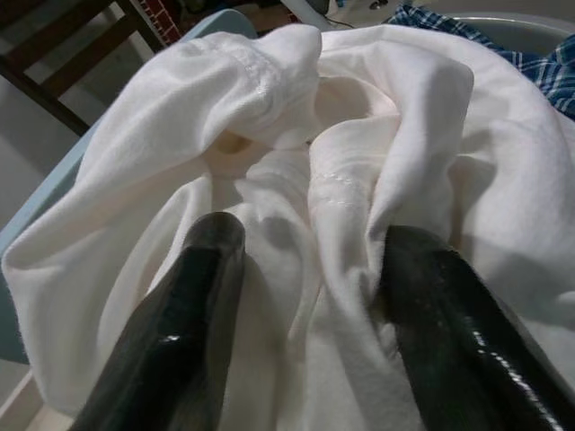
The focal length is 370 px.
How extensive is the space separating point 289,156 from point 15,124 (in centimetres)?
101.5

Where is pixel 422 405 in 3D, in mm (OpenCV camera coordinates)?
(28, 39, 72)

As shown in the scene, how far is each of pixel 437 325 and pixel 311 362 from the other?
3.8 cm

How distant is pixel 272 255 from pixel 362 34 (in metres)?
0.158

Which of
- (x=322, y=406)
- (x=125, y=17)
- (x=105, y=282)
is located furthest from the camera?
(x=125, y=17)

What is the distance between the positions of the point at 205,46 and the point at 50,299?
10.8 centimetres

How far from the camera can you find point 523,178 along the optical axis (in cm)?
9.6

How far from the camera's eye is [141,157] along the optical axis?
12.1 cm

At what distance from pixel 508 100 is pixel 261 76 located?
0.089 meters

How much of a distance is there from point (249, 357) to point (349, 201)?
4.9 cm

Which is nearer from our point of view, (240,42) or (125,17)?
(240,42)

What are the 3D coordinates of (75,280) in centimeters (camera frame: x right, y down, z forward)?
(-6.4, 2.0, 11.1)

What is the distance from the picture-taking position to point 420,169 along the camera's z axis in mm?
94

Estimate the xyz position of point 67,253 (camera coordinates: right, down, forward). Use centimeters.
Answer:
(-6.6, 1.2, 11.1)

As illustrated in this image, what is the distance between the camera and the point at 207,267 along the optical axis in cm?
7.0

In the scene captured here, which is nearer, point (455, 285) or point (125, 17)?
point (455, 285)

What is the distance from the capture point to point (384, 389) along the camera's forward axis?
0.262 feet

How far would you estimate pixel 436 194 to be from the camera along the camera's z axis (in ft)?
0.325

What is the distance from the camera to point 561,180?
0.094 metres

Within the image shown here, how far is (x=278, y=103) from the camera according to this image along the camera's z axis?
4.80 inches

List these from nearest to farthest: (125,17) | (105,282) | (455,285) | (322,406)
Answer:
1. (455,285)
2. (322,406)
3. (105,282)
4. (125,17)

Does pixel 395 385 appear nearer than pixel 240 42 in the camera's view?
Yes

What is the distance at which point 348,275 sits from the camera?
0.285 feet
